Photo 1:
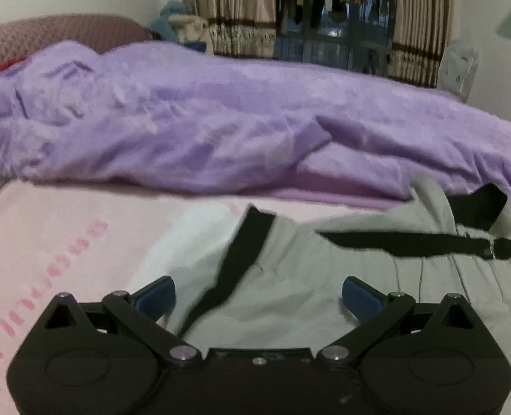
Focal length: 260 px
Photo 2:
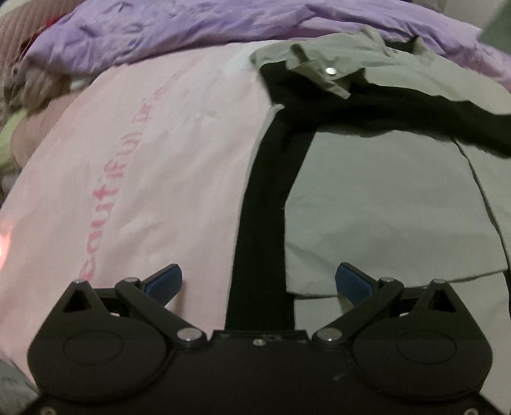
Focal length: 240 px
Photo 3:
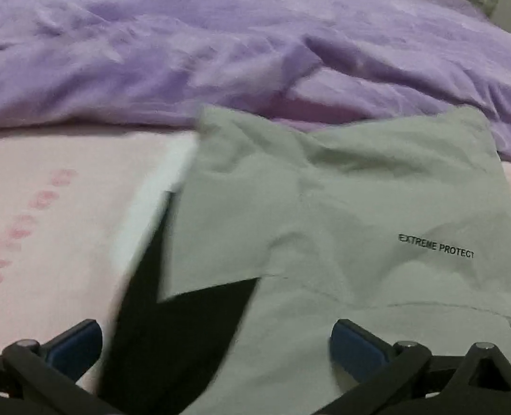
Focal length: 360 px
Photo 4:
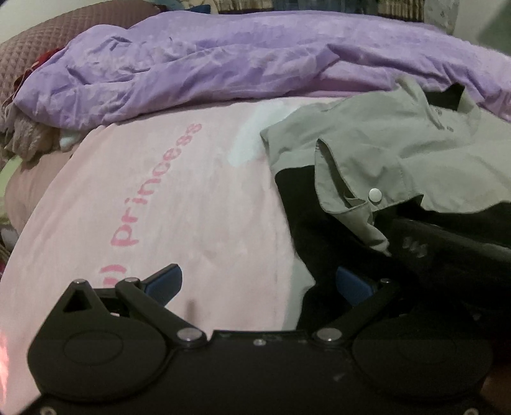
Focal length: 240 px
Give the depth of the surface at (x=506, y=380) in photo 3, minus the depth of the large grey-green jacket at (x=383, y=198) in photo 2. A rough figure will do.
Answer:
-10 cm
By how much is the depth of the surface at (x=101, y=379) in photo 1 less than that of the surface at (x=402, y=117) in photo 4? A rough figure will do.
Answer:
21 cm
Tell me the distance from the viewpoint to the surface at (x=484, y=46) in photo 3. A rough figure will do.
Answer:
45 cm
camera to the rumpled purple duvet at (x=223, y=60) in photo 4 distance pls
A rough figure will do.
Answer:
35 cm
